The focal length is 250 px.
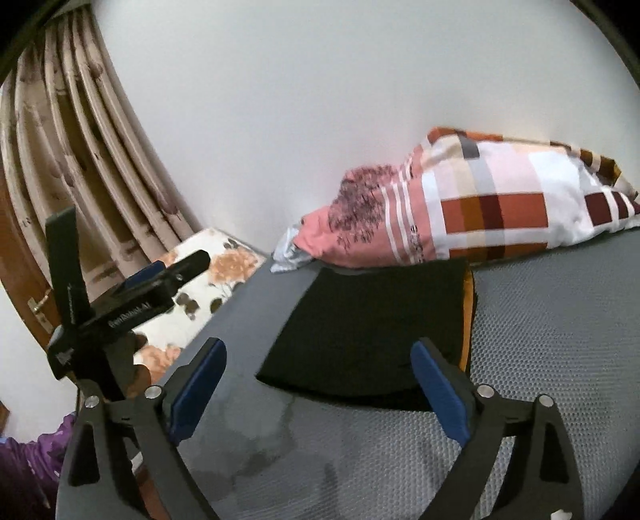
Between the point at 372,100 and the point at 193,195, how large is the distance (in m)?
0.78

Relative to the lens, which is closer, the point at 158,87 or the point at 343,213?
the point at 343,213

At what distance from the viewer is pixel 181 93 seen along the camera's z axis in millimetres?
553

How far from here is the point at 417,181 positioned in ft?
1.10

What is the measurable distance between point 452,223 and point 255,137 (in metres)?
0.53

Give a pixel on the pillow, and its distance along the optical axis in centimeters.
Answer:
(480, 208), 27.2 centimeters

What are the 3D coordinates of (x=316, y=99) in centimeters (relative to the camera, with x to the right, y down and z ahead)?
(-0.3, -36.9, 44.4)

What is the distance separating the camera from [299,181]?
61.8 centimetres

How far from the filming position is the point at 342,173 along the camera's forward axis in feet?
1.79

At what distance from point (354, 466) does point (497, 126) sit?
556mm

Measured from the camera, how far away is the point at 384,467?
0.17 metres

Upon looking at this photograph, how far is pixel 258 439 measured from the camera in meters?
0.26

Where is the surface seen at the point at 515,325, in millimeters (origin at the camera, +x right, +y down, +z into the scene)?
(229, 65, 211)

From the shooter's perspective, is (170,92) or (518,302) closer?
(518,302)

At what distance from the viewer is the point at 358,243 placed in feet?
1.38

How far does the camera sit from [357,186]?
0.46 meters

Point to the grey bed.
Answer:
(560, 360)

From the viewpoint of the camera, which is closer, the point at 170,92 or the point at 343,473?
the point at 343,473

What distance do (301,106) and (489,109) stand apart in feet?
1.30
